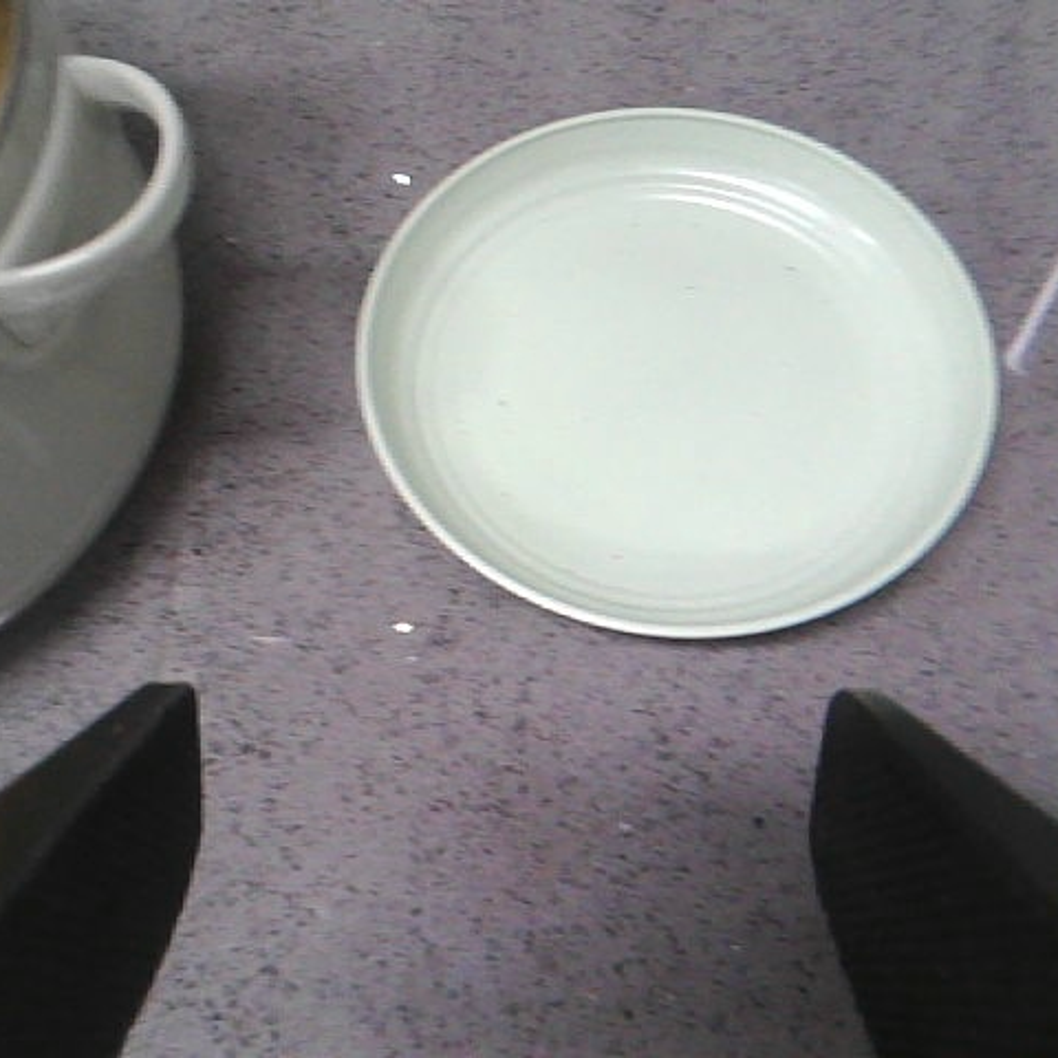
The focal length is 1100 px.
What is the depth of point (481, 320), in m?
0.370
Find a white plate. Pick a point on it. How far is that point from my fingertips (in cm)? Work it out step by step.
Where the fingertips would meet: at (520, 773), depth ≈ 12.0 cm
White plate: at (677, 375), depth ≈ 36.3 cm
Forward = object depth - fingertip depth = 36.3 - 12.0 = 24.3 cm
Right of the fingertips ≈ 5.2 cm
Down from the fingertips ≈ -7.1 cm
Straight-line distance = sqrt(forward^2 + right^2 + down^2) = sqrt(24.3^2 + 5.2^2 + (-7.1)^2) = 25.8 cm
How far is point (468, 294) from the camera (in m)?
0.372
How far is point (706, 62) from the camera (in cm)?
44.1
